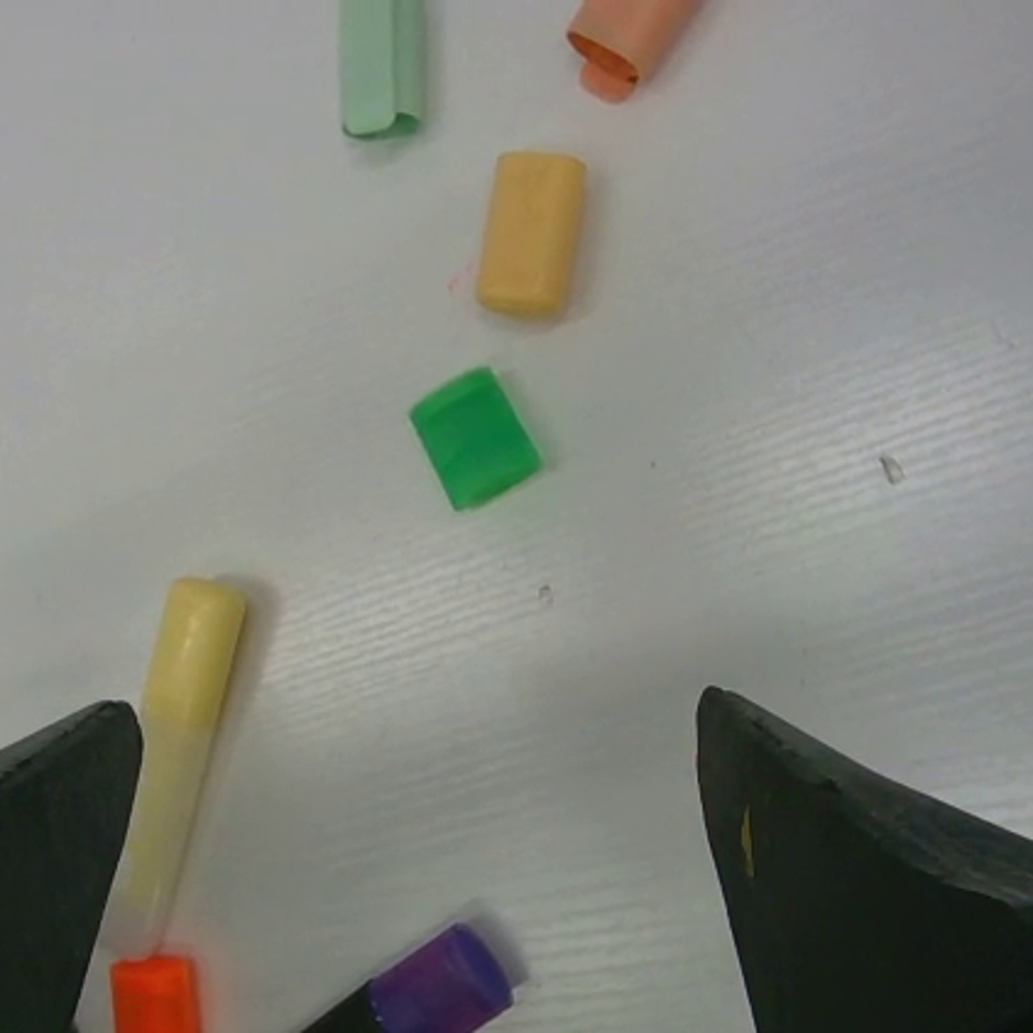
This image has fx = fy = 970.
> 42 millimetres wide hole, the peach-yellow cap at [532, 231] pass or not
Yes
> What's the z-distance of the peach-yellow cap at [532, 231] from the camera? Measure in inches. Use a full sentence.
The peach-yellow cap at [532, 231] lies at roughly 9.8 inches from the camera.
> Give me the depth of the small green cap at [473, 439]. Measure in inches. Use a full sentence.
Along the camera's viewing axis, the small green cap at [473, 439] is 10.2 inches out.
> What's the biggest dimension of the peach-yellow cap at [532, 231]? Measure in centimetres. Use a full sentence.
Lengthwise, the peach-yellow cap at [532, 231] comes in at around 4.2 centimetres.
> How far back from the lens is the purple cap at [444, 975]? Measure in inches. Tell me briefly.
The purple cap at [444, 975] sits 10.1 inches from the camera.
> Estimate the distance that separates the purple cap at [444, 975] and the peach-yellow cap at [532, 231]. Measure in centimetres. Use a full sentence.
In the real scene, the purple cap at [444, 975] and the peach-yellow cap at [532, 231] are separated by 19.6 centimetres, point to point.
